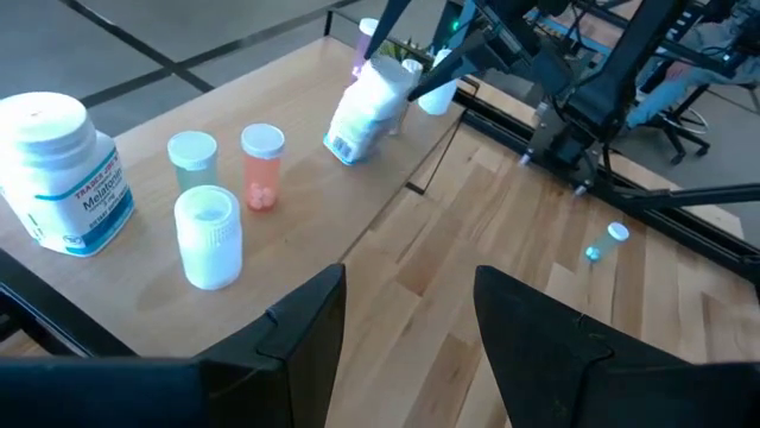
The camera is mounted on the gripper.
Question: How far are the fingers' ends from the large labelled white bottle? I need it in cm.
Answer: 18.9 cm

